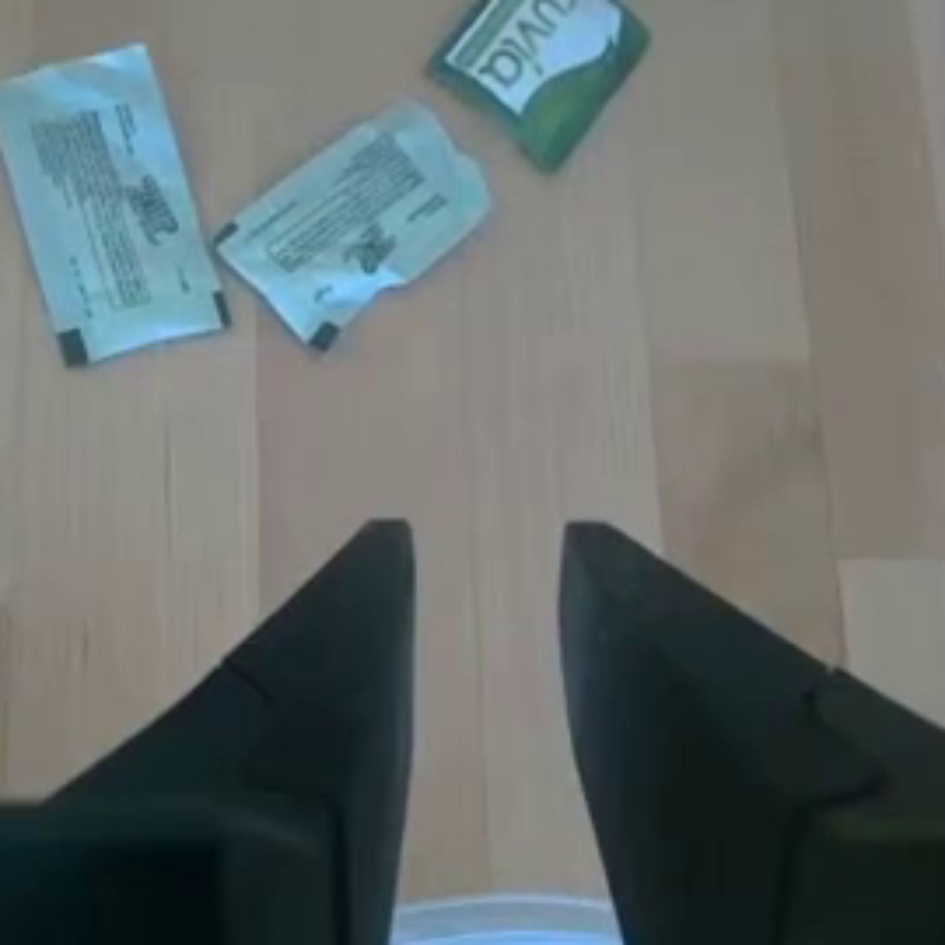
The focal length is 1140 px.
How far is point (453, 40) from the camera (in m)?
0.268
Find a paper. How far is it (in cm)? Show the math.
Pixel: (82, 127)
Opposite edges: (63, 65), (146, 340)
Size in pixels = sqrt((146 - 63)^2 + (340 - 65)^2) = 287 px
Actual size ≈ 6.1 cm
Distance from the camera = focal length * actual size / size in pixels = 1140 * 6.1 / 287 = 24.2 cm
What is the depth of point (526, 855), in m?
0.231
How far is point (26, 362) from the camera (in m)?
0.221
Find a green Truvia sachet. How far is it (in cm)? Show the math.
Pixel: (540, 50)
Opposite edges: (478, 0), (605, 105)
Size in pixels = sqrt((605 - 478)^2 + (105 - 0)^2) = 165 px
Actual size ≈ 4.0 cm
Distance from the camera = focal length * actual size / size in pixels = 1140 * 4.0 / 165 = 27.6 cm
